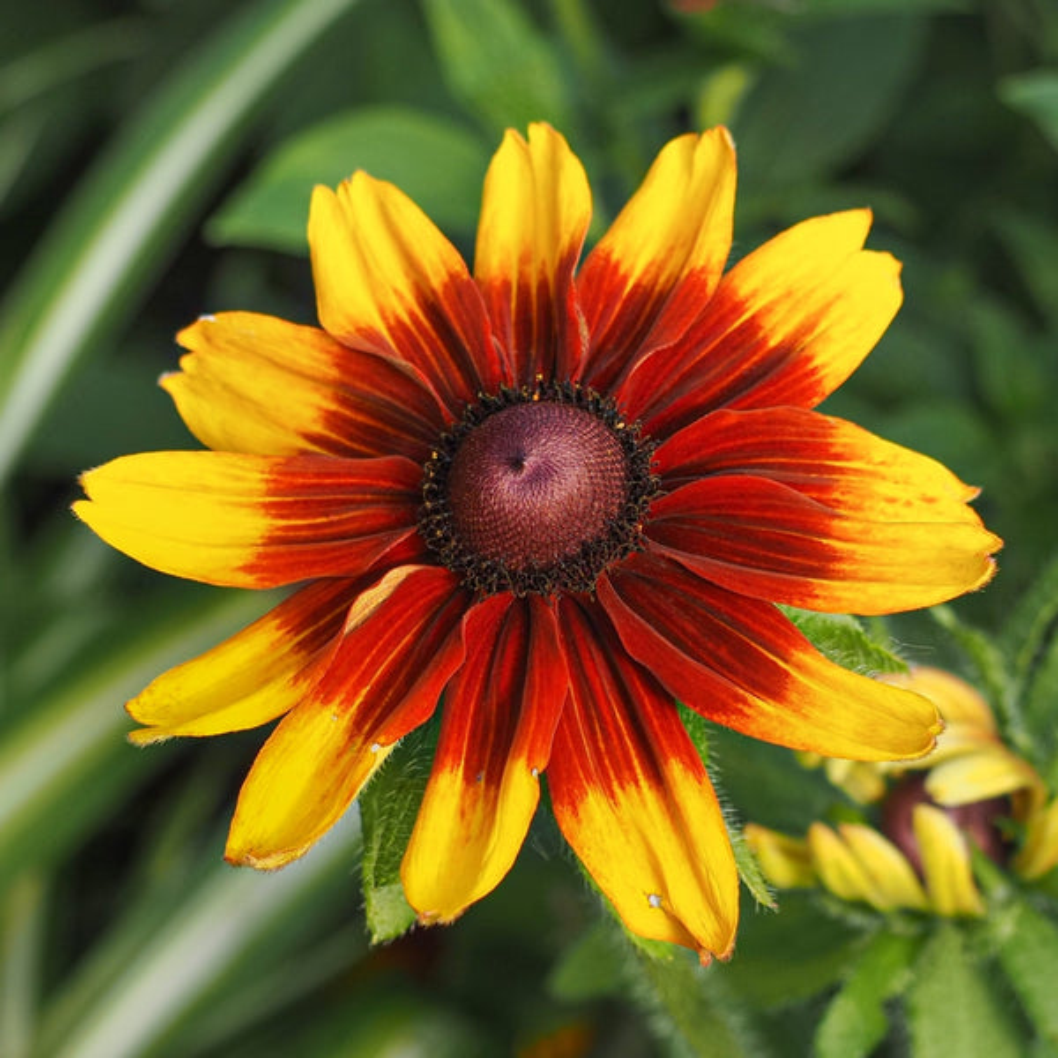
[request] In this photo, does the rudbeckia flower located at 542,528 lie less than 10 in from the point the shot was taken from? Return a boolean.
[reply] True
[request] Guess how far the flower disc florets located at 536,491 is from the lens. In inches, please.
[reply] About 6.7 in
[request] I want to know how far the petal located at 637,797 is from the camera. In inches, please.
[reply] About 6.4 in
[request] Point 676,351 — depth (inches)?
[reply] About 7.0 in
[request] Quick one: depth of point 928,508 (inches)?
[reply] About 6.5 in
